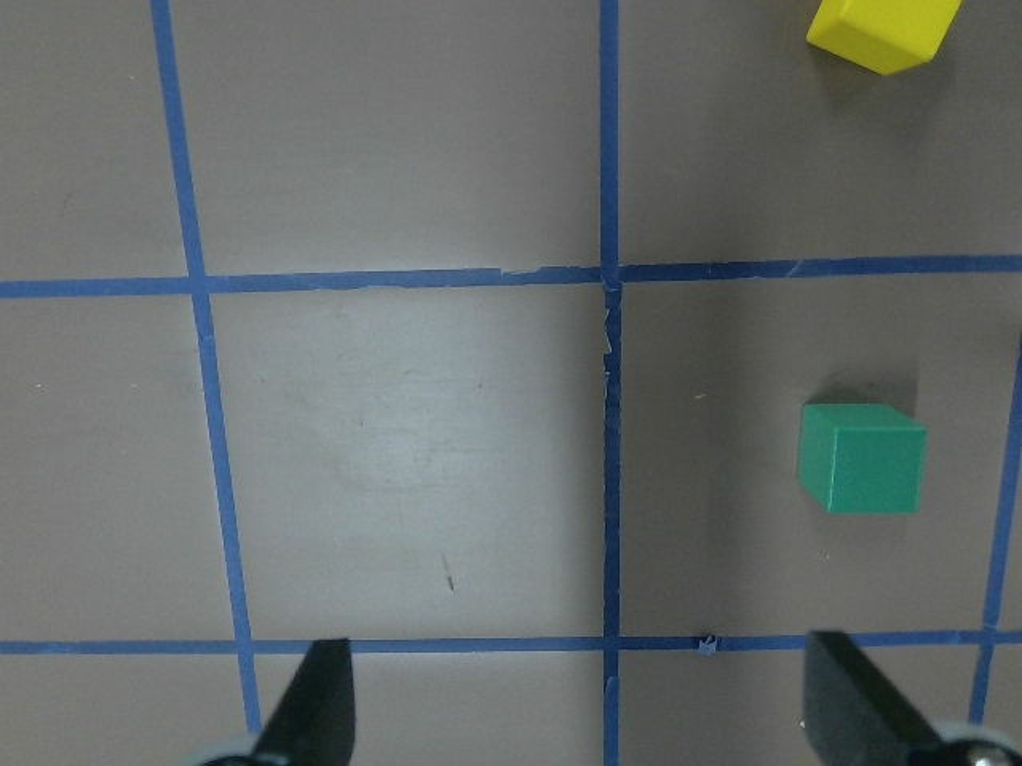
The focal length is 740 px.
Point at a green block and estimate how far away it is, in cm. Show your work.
Pixel: (859, 450)
Edge pixels: (799, 458), (923, 458)
Size in pixels = 923 − 799 = 124 px
Actual size ≈ 6.6 cm
Depth = focal length × actual size / size in pixels = 740 × 6.6 / 124 = 39.4 cm
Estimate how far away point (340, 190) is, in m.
0.416
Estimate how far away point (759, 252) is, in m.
0.419
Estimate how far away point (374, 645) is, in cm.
48.7
